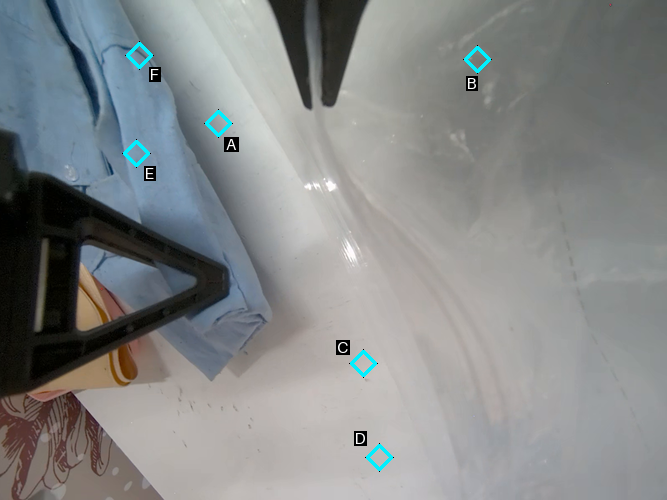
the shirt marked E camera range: 0.14 m
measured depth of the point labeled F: 0.14 m
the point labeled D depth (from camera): 0.25 m
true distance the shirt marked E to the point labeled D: 0.29 m
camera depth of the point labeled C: 0.22 m
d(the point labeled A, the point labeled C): 0.19 m
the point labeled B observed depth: 0.14 m
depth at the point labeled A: 0.18 m
